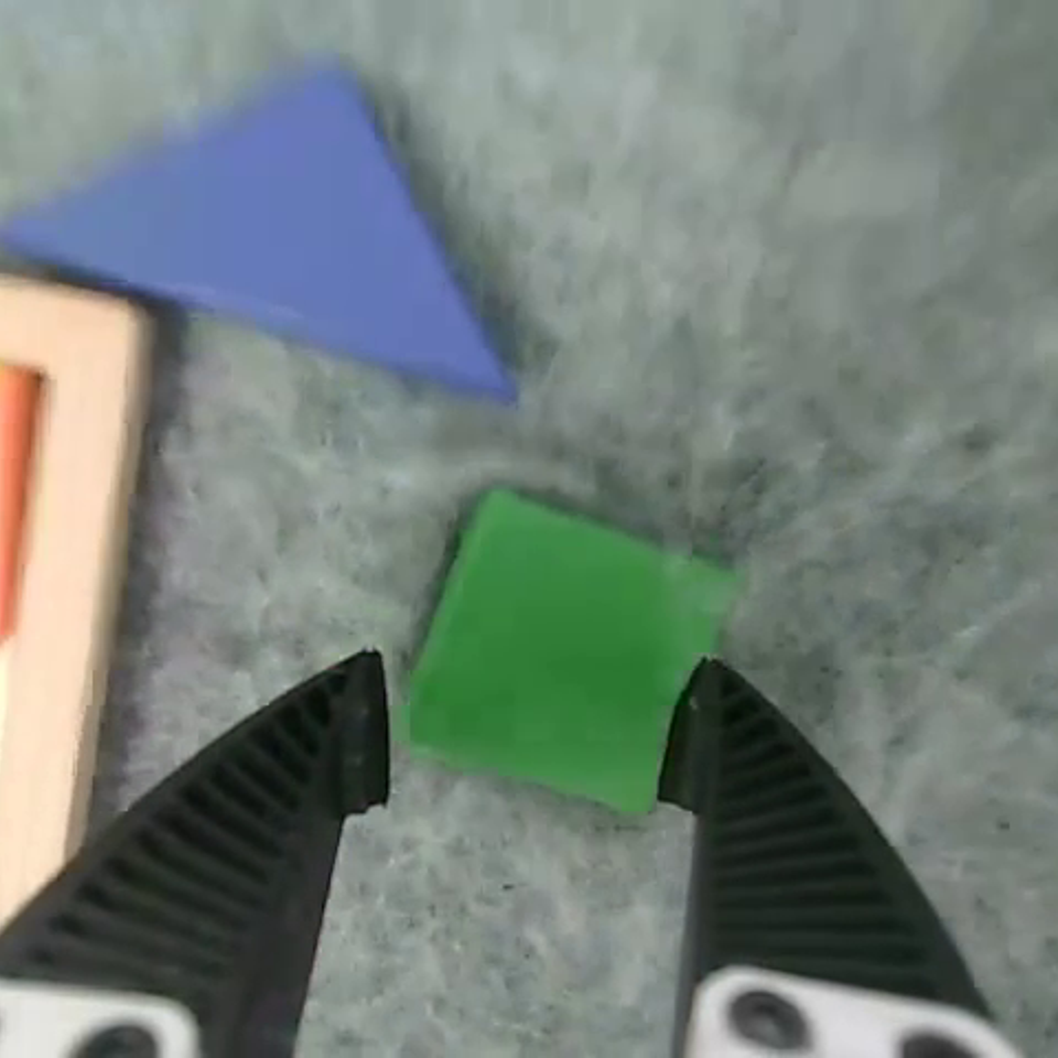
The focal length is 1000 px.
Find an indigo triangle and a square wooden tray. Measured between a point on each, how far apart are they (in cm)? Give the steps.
Indigo triangle: at (278, 219), depth ~ 12.8 cm
Square wooden tray: at (73, 571), depth ~ 13.7 cm
Gap in the image plane ~ 5.4 cm
Depth gap = 13.7 - 12.8 = 0.9 cm
Total distance = sqrt(gap in the image plane**2 + depth gap**2) = sqrt(5.4**2 + 0.9**2) = 5.5 cm
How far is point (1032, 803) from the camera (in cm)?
15.2
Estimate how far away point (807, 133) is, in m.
0.140
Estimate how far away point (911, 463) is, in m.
0.146
